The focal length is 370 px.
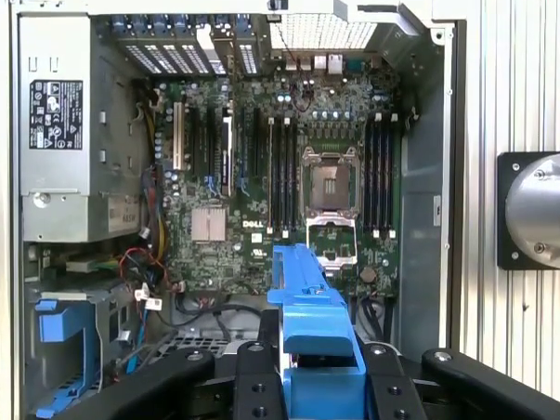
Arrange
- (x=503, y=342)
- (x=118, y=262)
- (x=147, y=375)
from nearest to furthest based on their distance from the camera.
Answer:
(x=147, y=375) → (x=118, y=262) → (x=503, y=342)

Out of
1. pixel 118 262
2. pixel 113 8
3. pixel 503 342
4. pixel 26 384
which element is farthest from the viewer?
pixel 503 342

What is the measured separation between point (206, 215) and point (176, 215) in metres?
0.041

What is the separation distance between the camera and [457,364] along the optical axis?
0.348 feet

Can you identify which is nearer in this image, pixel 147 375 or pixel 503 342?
pixel 147 375

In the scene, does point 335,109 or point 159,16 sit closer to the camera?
point 159,16

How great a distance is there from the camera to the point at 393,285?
1.605ft

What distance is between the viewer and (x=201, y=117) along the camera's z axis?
48.4 centimetres

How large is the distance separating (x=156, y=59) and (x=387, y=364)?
431 mm

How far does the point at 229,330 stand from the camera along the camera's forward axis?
1.657 ft

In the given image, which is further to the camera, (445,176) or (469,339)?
(469,339)

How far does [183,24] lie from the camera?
0.353m

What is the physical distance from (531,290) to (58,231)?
596mm

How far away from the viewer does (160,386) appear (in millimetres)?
92

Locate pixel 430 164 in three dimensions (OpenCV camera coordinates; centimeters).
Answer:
(16.0, -4.8, 39.3)

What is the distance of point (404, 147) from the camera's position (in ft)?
1.586

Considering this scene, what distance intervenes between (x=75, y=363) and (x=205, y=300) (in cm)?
16.7

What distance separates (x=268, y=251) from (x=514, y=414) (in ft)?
1.332

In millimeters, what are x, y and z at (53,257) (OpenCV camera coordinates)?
(-237, 50, 377)

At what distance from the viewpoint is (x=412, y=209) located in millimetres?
448

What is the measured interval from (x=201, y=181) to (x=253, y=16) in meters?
0.218

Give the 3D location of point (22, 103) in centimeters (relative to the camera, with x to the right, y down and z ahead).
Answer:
(-24.1, -10.0, 33.7)

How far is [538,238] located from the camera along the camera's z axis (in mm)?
468
